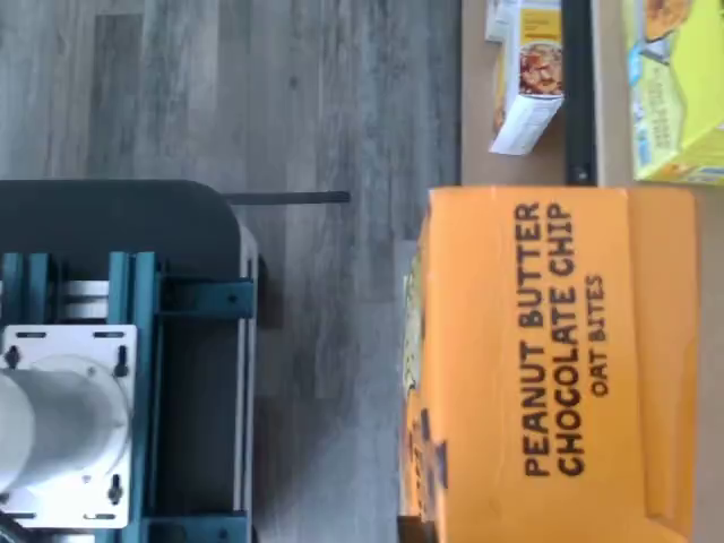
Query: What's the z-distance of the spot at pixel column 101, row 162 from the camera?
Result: 111.0 cm.
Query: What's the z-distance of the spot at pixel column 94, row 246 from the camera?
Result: 73.8 cm.
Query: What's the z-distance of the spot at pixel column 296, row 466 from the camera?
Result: 101.6 cm.
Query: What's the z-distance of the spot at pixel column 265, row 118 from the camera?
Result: 111.3 cm.
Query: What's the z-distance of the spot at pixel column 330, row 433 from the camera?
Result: 102.3 cm.
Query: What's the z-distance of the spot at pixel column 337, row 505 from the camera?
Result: 100.4 cm.
